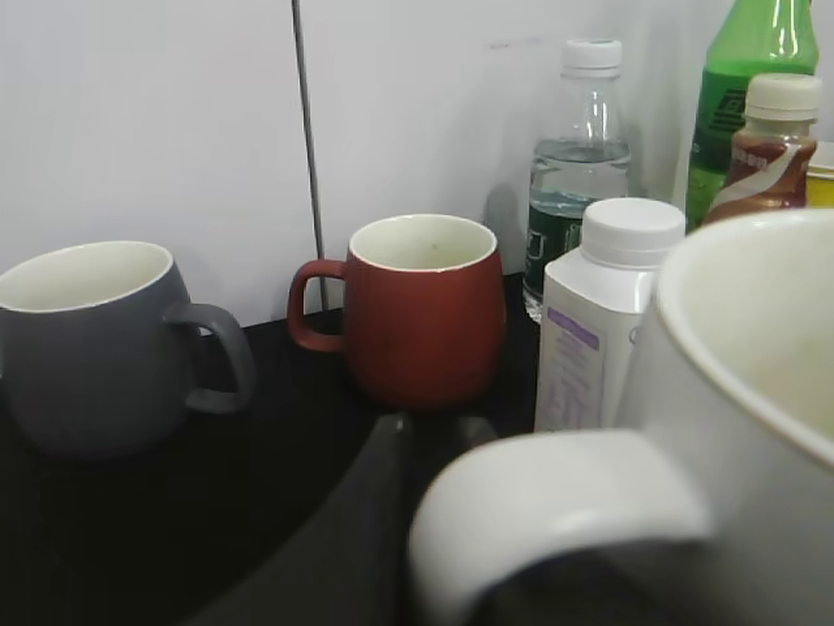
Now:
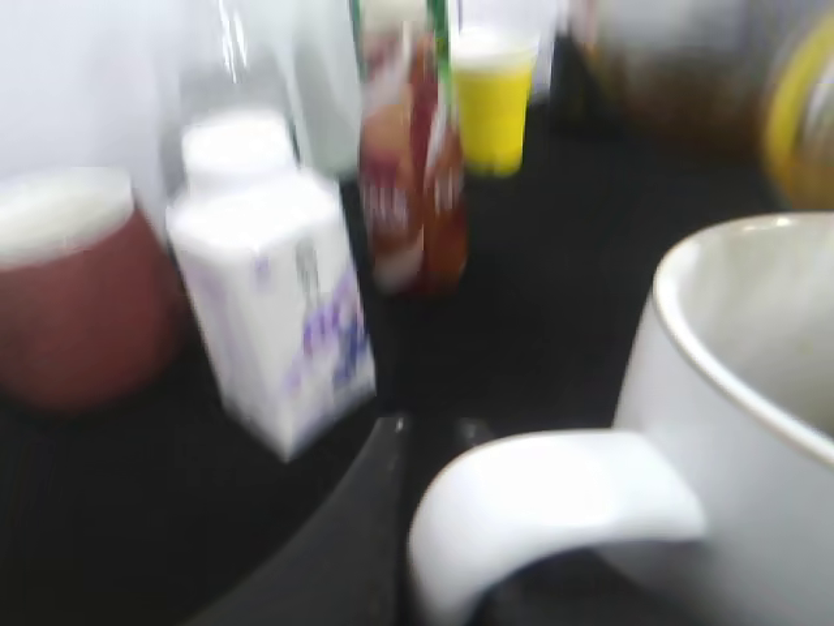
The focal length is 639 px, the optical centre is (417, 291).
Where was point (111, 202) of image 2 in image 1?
[468, 242]
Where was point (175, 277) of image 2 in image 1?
[503, 317]
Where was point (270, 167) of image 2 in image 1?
[664, 248]
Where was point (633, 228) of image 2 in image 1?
out of view
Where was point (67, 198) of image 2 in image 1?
[429, 230]
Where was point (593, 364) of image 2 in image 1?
out of view
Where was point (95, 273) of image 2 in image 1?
[461, 301]
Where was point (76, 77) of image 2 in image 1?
[445, 130]
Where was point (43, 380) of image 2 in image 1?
[392, 378]
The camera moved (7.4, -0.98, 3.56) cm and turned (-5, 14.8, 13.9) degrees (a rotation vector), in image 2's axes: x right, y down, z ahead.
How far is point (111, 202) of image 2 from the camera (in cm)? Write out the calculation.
Same point in image 1: (468, 242)
Lens distortion: small
With the camera's turn undone = (468, 242) rotated by (5, -14.8, -13.9) degrees = (282, 194)
Shift in x = 282 - 111 = 171 px
Pixels from centre = 282 - 417 = -135 px
Depth = (focal length · move right - pixels from centre · move ahead) / shift = (639 · 7.4 - (-135) · 3.56) / 171 = (4728.6 - (-480.6)) / 171 = 5209.2 / 171 = 30.5 cm
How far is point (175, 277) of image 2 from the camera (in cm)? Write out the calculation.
Same point in image 1: (503, 317)
Lens distortion: small
With the camera's turn undone = (503, 317) rotated by (5, -14.8, -13.9) degrees = (335, 260)
Shift in x = 335 - 175 = 160 px
Pixels from centre = 335 - 417 = -82 px
Depth = (focal length · move right - pixels from centre · move ahead) / shift = (639 · 7.4 - (-82) · 3.56) / 160 = (4728.6 - (-291.92)) / 160 = 5020.52 / 160 = 31.4 cm
